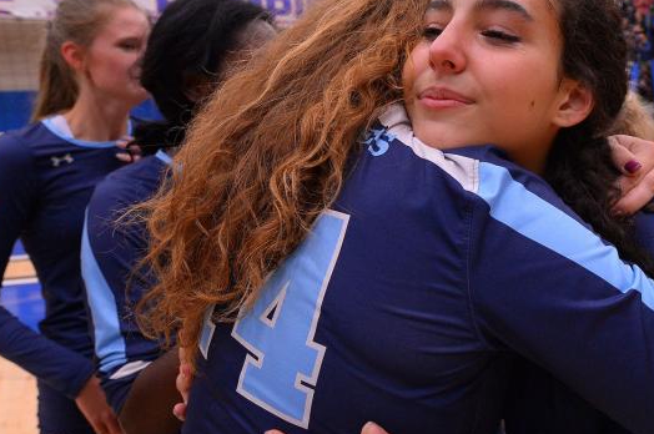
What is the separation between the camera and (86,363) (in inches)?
73.3

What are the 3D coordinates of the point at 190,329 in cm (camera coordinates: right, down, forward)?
(-20, 17, 104)

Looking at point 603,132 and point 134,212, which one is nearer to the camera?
point 603,132

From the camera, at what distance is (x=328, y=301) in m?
0.81

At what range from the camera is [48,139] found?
6.74ft

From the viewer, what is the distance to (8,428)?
3861mm

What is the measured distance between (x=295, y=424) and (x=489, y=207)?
1.19ft

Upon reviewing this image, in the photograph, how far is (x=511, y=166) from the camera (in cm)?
81

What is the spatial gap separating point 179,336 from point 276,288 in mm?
271

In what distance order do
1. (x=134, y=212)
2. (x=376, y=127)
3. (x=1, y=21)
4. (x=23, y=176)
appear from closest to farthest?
1. (x=376, y=127)
2. (x=134, y=212)
3. (x=23, y=176)
4. (x=1, y=21)

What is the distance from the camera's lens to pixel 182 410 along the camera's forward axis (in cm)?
124

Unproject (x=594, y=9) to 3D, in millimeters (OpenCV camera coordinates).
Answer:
(423, -329, 976)

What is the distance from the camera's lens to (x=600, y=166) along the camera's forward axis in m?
1.02

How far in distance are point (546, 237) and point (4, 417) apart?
3.98 metres

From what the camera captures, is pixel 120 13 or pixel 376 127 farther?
pixel 120 13

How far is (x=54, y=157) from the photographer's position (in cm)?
203

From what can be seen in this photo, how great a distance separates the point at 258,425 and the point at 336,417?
120 millimetres

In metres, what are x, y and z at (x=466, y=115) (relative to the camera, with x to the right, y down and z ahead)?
(0.20, -0.15, 0.93)

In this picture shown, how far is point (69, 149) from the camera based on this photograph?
6.72 feet

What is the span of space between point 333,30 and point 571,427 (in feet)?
2.28

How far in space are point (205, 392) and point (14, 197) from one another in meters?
1.24

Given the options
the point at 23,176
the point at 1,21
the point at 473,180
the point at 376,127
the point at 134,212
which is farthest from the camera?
the point at 1,21

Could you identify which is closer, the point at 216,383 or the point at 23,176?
the point at 216,383
